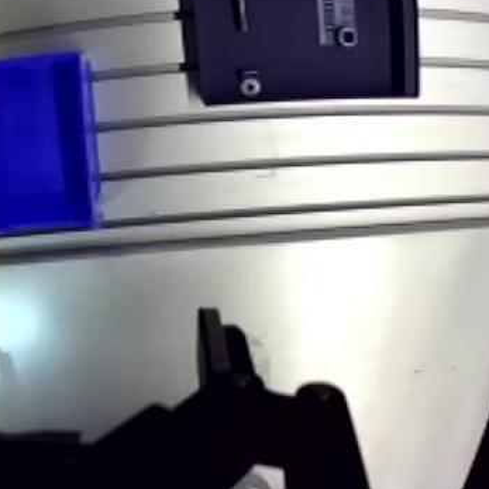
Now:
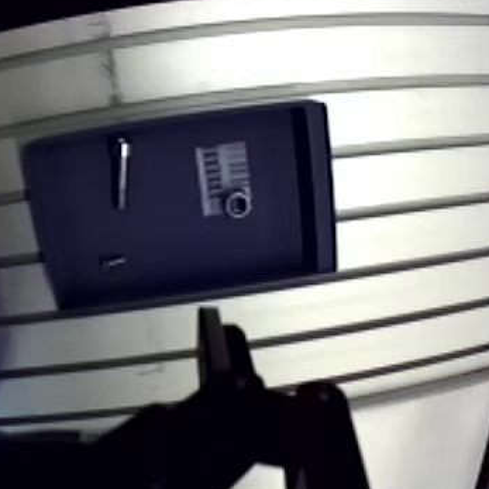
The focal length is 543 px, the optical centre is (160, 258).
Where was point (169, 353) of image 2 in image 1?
[281, 160]
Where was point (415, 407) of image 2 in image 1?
[468, 235]
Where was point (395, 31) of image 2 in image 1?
out of view
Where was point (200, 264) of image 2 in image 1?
[314, 83]
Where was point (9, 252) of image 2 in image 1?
[157, 62]
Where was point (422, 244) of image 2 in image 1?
[478, 95]
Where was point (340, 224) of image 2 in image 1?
[420, 65]
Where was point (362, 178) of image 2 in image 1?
[439, 34]
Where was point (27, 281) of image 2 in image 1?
[170, 87]
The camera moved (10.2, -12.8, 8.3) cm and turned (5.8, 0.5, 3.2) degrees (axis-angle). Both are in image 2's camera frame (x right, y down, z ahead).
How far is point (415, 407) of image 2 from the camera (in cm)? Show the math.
Same point in image 1: (468, 235)
Lens distortion: too large to triangulate
Estimated depth ≈ 45.2 cm
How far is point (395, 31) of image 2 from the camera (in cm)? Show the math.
Same point in image 1: out of view, so can't triangulate
Estimated depth ≈ 35.2 cm
